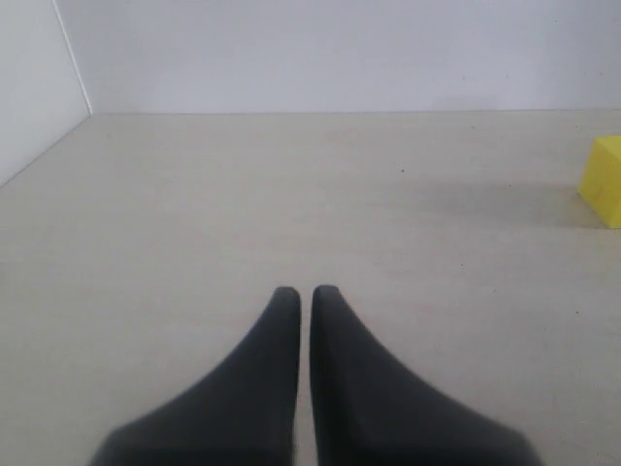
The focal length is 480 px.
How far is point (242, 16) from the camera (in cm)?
62.3
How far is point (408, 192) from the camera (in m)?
0.494
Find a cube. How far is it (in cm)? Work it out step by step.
Location: (603, 179)
Opposite edges: (599, 136), (599, 218)
Size in pixels = 218 - 136 = 82 px
Physical size ≈ 7.4 cm
Depth = focal length * physical size / size in pixels = 480 * 7.4 / 82 = 43.3 cm
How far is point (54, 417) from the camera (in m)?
0.301
